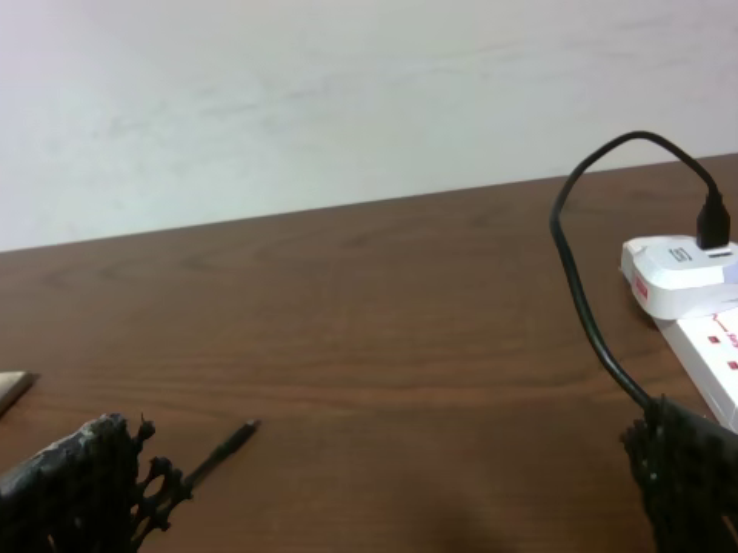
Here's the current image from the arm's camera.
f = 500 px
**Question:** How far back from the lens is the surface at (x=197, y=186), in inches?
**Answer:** ~25.1 inches.

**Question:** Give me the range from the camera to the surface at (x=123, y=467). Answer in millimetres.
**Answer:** ~92 millimetres.

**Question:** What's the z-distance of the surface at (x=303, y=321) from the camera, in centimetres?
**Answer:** ~43.2 centimetres.

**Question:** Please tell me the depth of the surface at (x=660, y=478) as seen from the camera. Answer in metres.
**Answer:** ~0.079 metres.

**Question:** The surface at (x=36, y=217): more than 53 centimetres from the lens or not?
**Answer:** Yep.

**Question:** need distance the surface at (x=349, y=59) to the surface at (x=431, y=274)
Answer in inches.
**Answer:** ~10.3 inches.

